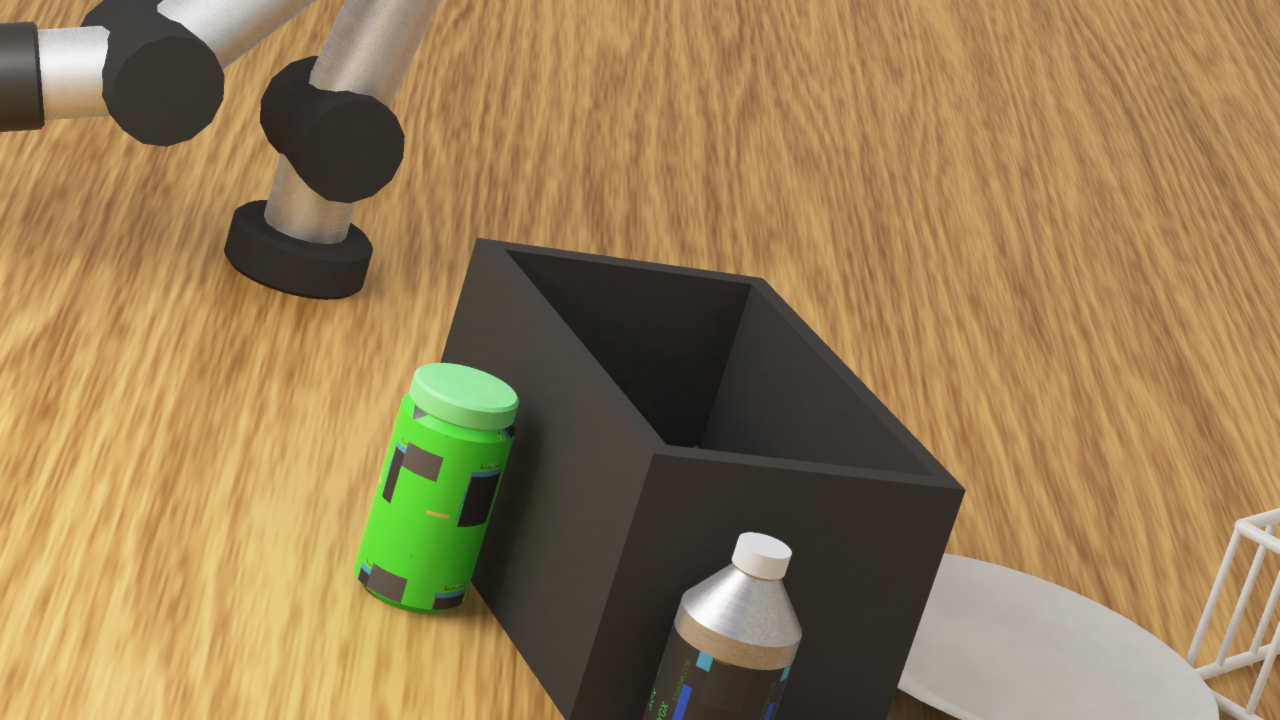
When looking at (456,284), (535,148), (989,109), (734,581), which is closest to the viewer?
(734,581)

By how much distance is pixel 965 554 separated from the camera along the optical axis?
2513 millimetres

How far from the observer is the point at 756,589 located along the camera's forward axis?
2.027 m

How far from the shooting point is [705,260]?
293.6 cm

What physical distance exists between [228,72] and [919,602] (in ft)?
3.531

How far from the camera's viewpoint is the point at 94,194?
2674mm

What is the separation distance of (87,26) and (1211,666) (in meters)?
0.846

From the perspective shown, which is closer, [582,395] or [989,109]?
[582,395]

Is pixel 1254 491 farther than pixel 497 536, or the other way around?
pixel 1254 491

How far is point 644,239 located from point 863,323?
186 mm

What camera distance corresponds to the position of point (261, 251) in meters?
2.592

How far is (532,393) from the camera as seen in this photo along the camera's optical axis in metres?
2.191

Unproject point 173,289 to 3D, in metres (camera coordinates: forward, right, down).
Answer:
(2.545, -0.317, -0.048)

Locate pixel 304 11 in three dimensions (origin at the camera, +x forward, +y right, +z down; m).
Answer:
(3.256, -0.292, -0.303)

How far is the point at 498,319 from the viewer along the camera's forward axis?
2247 millimetres

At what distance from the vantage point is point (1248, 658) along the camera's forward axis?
8.079 ft

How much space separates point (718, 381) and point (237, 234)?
1.353ft
